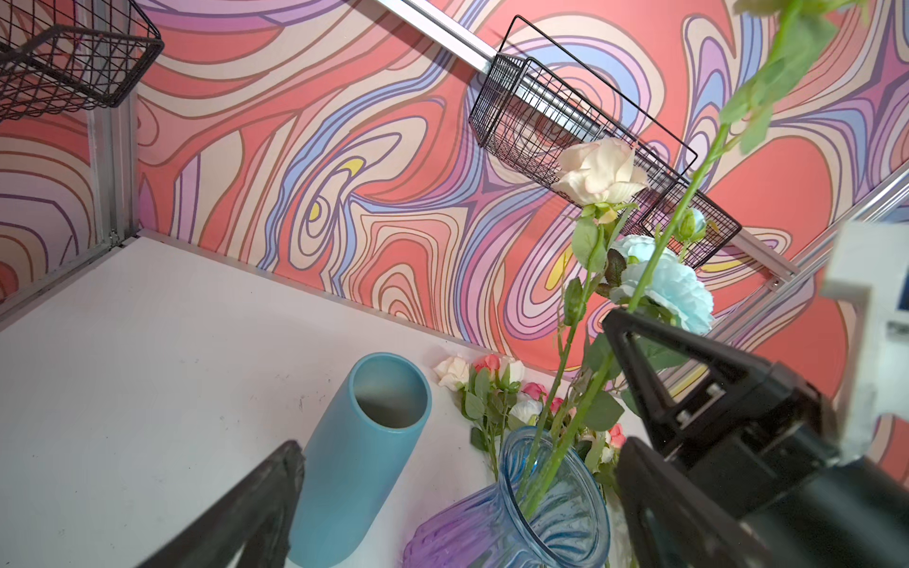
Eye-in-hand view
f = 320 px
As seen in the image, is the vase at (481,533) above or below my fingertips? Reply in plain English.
The vase at (481,533) appears below the fingertips in the image.

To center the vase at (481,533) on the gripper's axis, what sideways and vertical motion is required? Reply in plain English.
The sideways and vertical offset from the gripper's axis to the vase at (481,533) is 2.2 cm to the right and 21.8 cm down.

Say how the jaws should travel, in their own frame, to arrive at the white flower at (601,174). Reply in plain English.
The TCP reaches the white flower at (601,174) after a tool-frame translation of 12.8 cm to the right, 4.0 cm up and 22.2 cm forward.

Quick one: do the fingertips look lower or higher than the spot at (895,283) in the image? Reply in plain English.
The fingertips are lower in the image.

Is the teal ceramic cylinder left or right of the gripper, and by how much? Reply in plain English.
Centering the tool tip on the teal ceramic cylinder calls for a sideways translation of 6.7 cm to the left.

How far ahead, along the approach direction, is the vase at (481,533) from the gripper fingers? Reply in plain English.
To be level with the vase at (481,533), the gripper must still advance 9.1 cm.

